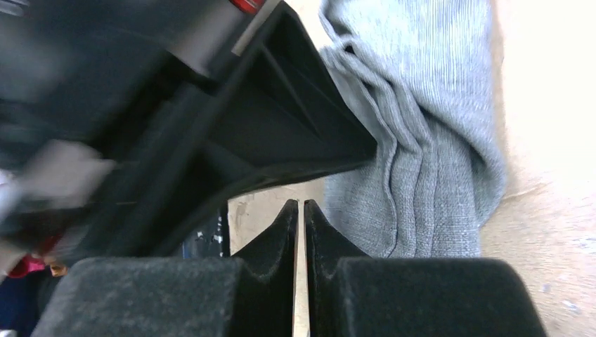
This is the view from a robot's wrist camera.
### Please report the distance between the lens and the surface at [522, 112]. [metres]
0.121 metres

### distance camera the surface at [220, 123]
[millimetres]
92 millimetres

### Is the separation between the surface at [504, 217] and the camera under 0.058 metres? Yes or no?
No

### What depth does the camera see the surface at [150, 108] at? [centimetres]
7.1 centimetres

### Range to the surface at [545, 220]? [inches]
4.4 inches

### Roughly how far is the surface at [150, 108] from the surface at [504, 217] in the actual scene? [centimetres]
13.1 centimetres

